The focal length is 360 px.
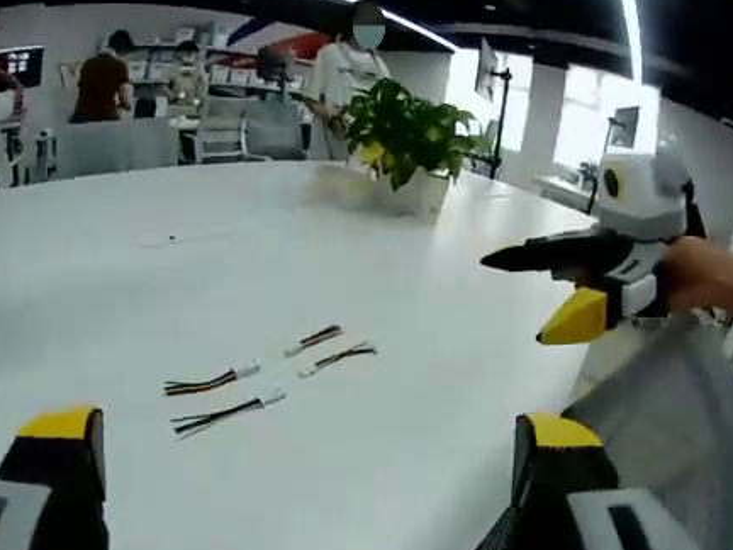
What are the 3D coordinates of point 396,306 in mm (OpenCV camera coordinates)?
(40, 42, 479)

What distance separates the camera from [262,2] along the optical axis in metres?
4.587

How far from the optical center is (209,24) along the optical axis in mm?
4450

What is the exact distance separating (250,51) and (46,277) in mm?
6086

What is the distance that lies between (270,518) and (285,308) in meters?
0.266

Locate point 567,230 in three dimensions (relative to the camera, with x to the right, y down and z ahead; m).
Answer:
(0.741, -0.148, 1.158)

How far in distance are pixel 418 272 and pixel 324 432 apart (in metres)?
0.367

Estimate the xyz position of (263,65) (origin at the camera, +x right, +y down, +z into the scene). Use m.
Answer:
(-1.333, -2.862, 4.158)

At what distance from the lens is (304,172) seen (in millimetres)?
1192

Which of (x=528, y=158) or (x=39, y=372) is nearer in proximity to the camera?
(x=39, y=372)

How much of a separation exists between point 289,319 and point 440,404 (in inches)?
7.60

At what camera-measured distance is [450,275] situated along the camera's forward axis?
60.2 cm

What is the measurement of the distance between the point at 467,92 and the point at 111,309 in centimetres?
638.7

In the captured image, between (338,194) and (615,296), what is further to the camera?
(338,194)

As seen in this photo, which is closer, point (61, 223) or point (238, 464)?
point (238, 464)

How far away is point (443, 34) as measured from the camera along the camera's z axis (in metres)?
5.271

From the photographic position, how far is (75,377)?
23.6 cm

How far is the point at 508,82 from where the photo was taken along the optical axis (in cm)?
197.7

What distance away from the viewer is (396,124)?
789 millimetres

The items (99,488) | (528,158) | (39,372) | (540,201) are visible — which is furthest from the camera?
(528,158)

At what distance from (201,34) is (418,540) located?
6495mm

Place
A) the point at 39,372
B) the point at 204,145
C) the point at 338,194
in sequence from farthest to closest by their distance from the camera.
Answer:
1. the point at 204,145
2. the point at 338,194
3. the point at 39,372

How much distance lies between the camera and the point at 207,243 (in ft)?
1.791
